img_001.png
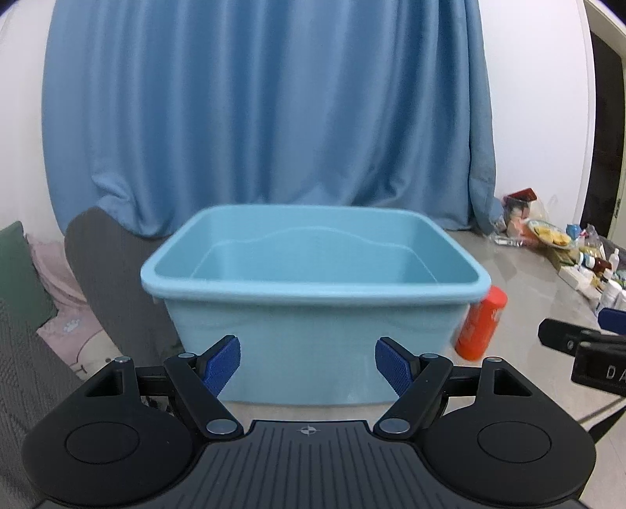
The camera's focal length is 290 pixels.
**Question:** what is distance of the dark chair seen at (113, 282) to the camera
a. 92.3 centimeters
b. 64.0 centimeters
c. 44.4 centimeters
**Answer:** b

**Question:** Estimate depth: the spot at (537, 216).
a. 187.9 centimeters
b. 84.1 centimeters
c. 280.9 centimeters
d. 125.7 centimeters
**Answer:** b

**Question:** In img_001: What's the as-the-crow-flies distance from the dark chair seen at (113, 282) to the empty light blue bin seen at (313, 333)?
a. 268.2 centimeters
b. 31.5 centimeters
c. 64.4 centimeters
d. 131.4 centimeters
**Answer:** c

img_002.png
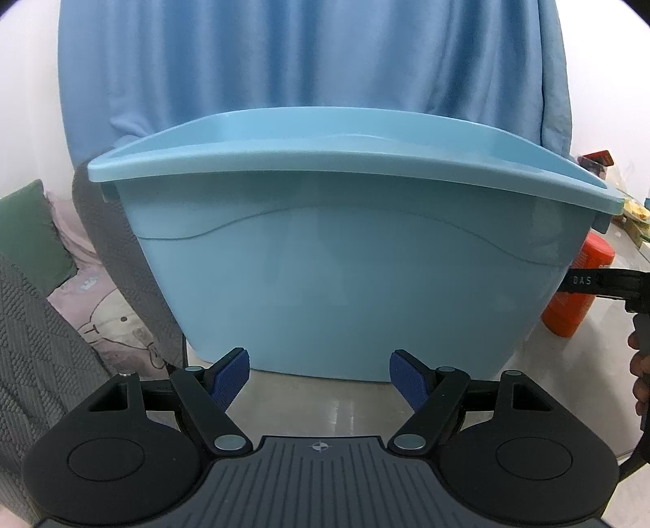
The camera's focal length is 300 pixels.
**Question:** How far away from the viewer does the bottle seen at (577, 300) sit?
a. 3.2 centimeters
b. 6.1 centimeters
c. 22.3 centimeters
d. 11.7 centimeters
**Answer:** c

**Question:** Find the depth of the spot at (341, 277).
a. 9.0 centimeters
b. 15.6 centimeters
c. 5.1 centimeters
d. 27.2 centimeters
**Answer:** b

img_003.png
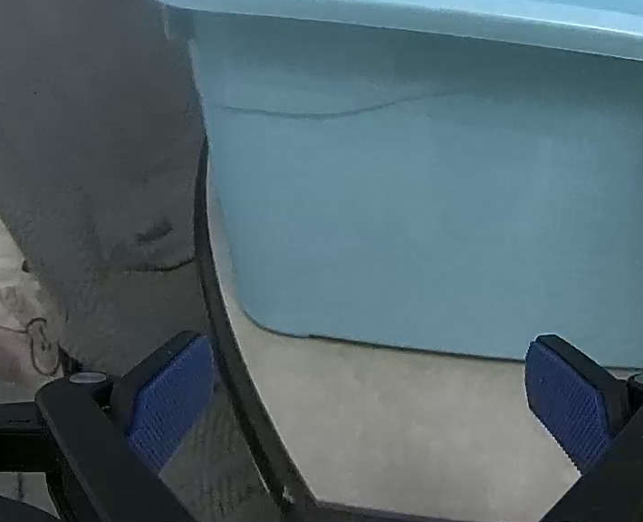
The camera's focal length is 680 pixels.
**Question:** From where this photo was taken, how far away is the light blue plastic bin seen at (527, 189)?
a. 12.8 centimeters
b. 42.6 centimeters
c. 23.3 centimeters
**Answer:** c

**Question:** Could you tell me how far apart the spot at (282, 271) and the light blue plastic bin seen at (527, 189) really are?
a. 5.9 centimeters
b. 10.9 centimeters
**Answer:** b

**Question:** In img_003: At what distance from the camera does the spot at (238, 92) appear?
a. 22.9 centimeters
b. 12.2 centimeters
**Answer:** a

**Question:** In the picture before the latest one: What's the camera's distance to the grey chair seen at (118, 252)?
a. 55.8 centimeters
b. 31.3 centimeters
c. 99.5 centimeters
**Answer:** a

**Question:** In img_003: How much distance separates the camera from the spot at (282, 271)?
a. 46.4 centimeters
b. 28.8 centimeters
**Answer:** b

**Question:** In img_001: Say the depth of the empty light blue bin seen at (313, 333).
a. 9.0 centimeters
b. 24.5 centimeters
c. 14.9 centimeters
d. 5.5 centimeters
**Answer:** b

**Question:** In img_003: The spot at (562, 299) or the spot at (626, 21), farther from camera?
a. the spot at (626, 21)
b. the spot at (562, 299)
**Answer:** b

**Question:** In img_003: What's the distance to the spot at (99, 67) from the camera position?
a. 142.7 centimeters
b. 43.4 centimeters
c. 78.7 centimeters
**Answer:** c

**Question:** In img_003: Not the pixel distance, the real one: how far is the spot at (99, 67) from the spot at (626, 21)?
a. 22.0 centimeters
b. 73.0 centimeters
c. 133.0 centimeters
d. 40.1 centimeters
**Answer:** b

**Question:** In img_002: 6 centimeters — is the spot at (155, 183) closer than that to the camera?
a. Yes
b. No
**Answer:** b

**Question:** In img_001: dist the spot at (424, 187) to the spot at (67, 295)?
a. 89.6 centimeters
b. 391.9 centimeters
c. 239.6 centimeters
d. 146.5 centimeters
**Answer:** d

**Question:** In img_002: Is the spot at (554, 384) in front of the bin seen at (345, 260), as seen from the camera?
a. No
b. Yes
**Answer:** a

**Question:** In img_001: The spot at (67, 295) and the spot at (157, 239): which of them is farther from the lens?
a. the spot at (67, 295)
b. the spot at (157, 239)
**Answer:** a

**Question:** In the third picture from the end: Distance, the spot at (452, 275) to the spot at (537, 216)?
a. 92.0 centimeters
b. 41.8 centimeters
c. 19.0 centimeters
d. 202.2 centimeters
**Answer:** a

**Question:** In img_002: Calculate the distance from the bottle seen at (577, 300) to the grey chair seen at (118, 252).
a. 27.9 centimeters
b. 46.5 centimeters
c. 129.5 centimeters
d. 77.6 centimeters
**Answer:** d

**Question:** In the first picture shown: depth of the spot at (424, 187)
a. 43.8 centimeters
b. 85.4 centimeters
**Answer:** b

